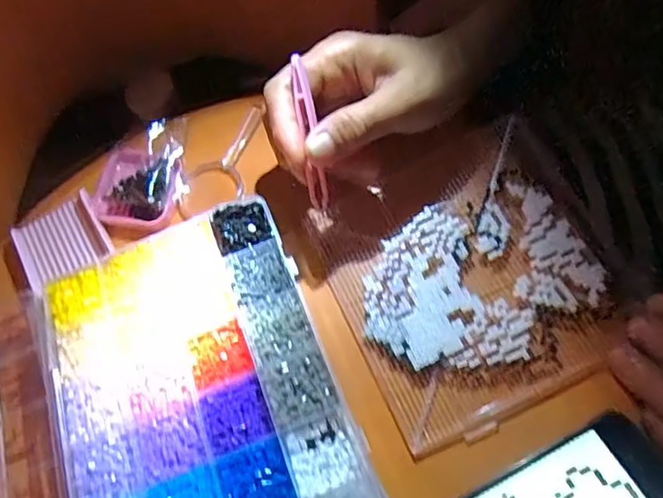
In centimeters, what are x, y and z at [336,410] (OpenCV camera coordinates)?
(0.2, 7.4, 24.7)

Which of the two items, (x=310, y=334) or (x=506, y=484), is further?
(x=310, y=334)

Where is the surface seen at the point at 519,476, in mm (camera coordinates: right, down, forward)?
(81, 98, 235)

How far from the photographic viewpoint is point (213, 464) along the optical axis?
243 mm

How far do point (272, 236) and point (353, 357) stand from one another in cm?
7.7

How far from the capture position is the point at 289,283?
279 mm

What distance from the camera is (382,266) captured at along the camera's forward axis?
29.5 centimetres

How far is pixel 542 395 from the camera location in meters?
0.258

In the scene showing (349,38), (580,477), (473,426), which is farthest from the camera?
(349,38)

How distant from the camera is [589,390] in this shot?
0.826 ft

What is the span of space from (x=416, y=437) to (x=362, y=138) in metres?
0.148

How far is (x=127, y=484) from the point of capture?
0.242 m

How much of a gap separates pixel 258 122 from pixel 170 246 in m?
0.104

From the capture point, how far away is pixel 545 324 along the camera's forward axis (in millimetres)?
267

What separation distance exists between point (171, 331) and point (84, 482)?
77 millimetres

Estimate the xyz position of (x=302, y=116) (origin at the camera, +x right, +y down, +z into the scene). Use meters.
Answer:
(-0.015, -0.067, 0.273)

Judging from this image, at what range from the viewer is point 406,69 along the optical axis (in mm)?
280

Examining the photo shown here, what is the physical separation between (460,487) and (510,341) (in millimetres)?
72

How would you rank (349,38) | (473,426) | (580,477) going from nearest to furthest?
(580,477)
(473,426)
(349,38)

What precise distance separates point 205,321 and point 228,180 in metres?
0.103

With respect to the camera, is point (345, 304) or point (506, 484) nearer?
point (506, 484)

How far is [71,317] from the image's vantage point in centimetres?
28.5

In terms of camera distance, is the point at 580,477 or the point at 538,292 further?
the point at 538,292
